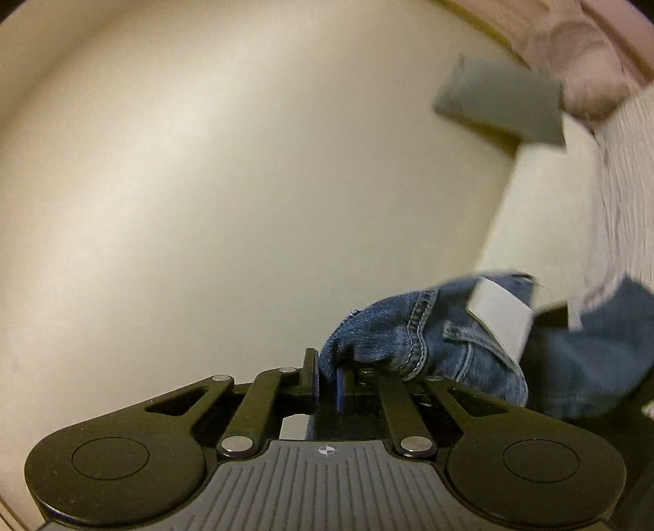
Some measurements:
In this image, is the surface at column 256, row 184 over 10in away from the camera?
Yes
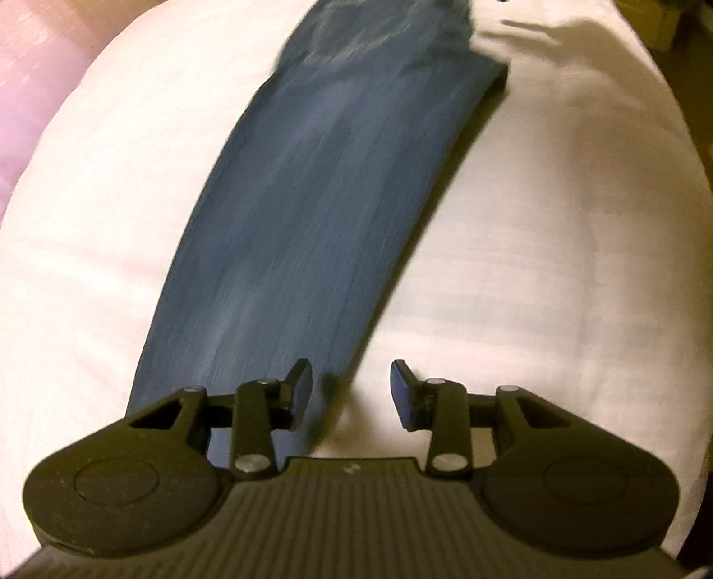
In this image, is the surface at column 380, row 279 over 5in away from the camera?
Yes
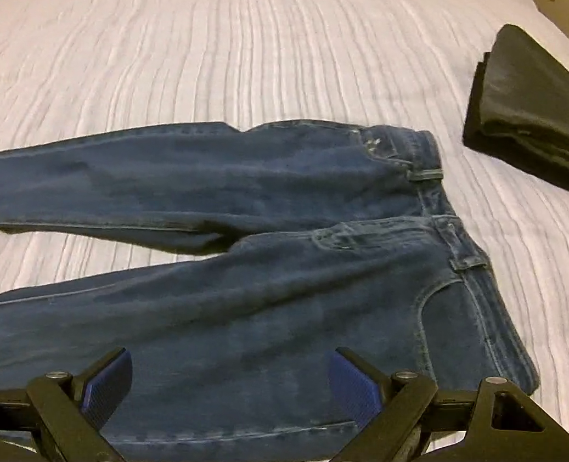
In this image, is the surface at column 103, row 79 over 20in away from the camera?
Yes
